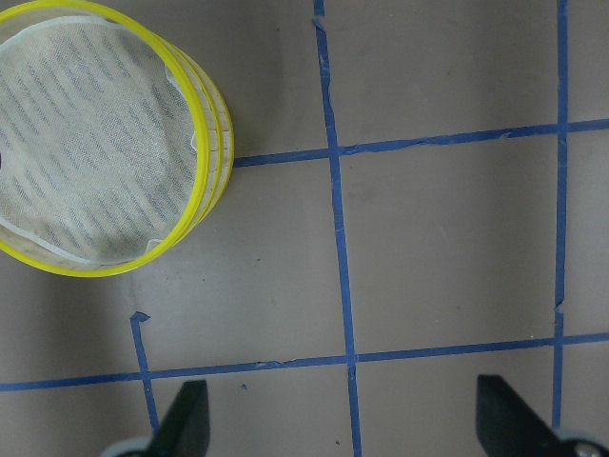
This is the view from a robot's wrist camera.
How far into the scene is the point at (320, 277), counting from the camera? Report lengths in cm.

49 centimetres

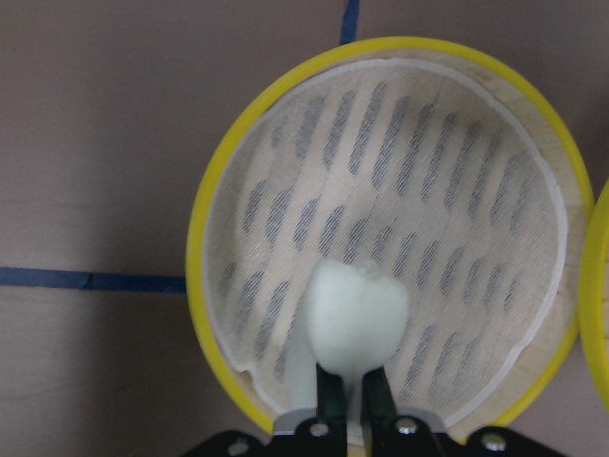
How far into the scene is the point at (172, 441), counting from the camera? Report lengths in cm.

29 centimetres

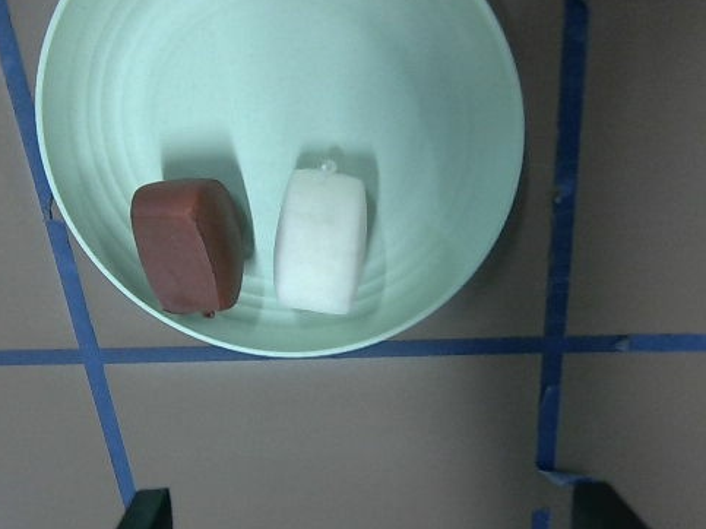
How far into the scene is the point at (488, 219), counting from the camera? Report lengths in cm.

29 centimetres

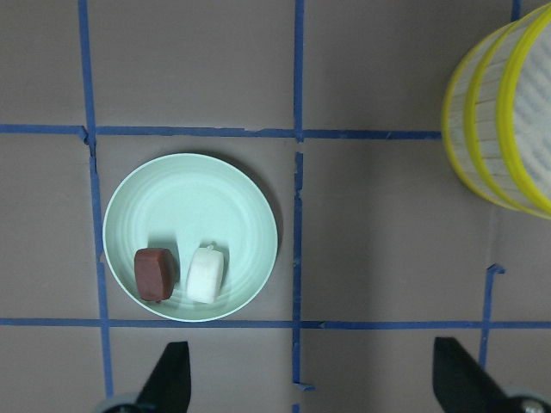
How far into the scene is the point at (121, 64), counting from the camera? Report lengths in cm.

45 centimetres

